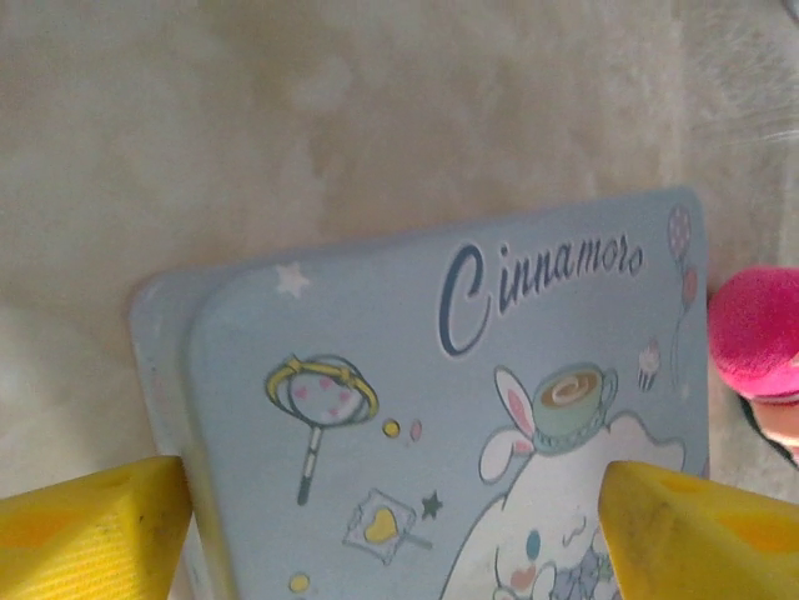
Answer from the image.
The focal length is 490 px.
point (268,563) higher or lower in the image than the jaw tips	lower
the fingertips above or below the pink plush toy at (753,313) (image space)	below
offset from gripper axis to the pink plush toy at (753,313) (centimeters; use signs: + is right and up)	22.8, -6.9
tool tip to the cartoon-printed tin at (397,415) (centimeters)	1.3
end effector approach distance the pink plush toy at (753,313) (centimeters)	20.8
